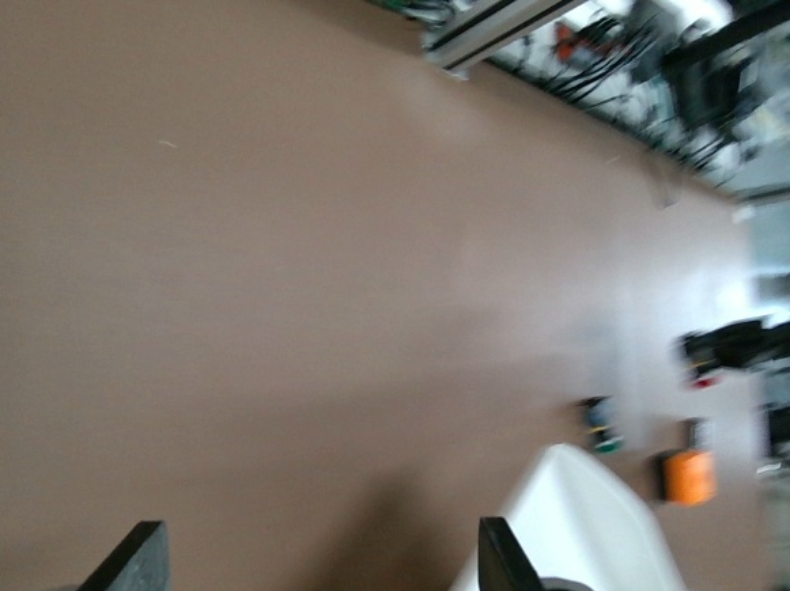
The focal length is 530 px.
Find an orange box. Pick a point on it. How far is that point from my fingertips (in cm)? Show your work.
Where the fingertips would meet: pixel (326, 531), depth ≈ 16.4 cm
Orange box: pixel (688, 469), depth ≈ 86.8 cm
Forward = object depth - fingertip depth = 86.8 - 16.4 = 70.4 cm
Right of the fingertips ≈ 55.8 cm
Down from the fingertips ≈ 16.6 cm
Straight-line distance = √(forward² + right² + down²) = √(70.4² + 55.8² + 16.6²) = 91.4 cm
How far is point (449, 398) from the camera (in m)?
0.579
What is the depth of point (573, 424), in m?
0.742
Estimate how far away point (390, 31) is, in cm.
55.3
